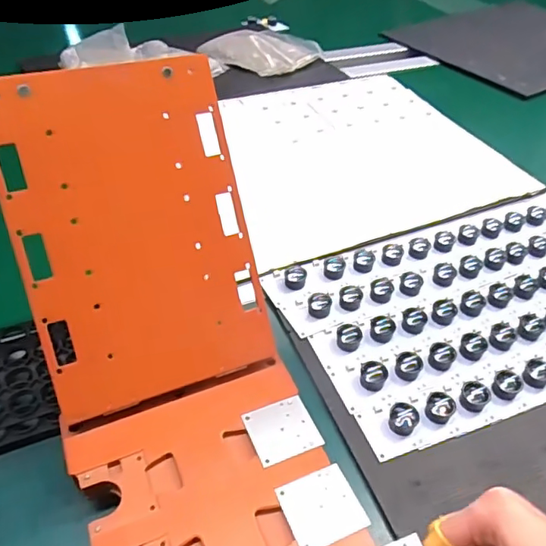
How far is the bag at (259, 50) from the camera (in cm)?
95.0
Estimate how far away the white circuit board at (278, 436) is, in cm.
37.7
